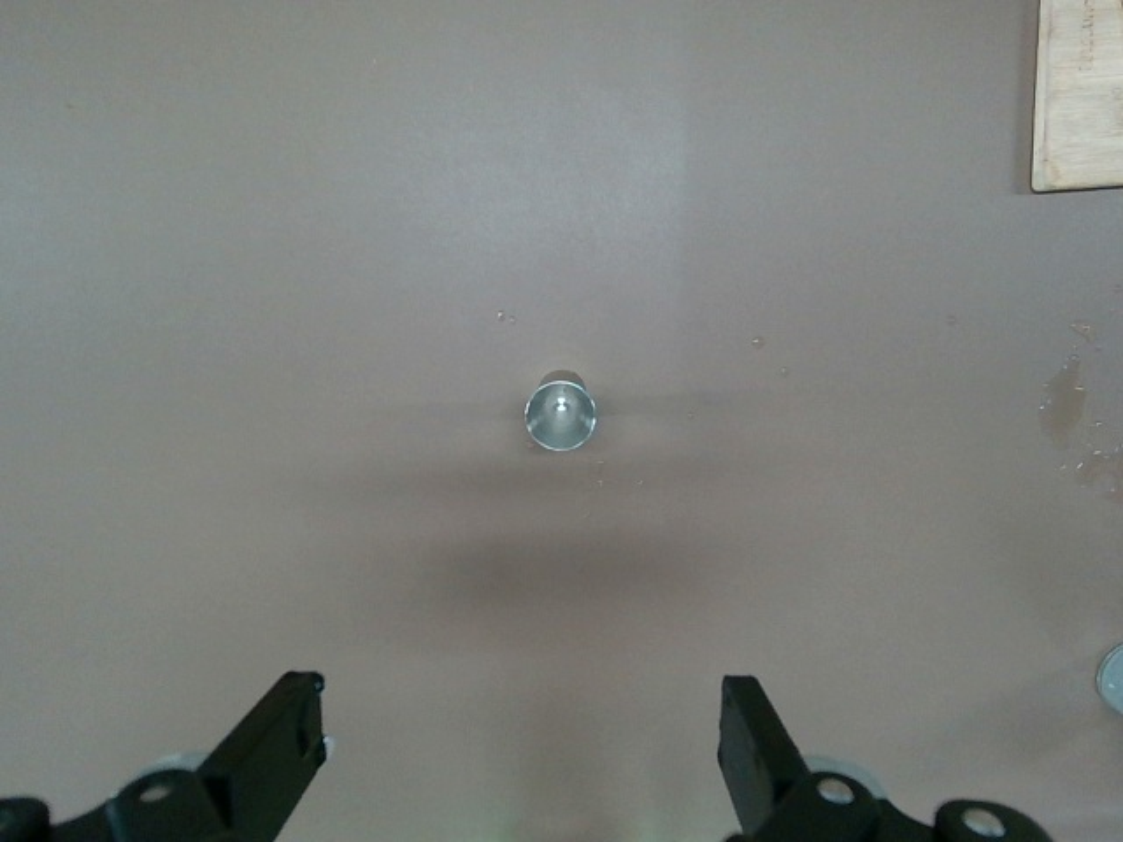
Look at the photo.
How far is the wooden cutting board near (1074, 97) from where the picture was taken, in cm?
I'd estimate 51.5 cm.
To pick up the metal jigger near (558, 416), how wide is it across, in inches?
Best guess: 2.2 in.
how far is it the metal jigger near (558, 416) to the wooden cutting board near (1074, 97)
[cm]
46.3 cm or so.
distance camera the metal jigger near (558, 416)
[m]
The metal jigger near (558, 416) sits about 0.537 m away.
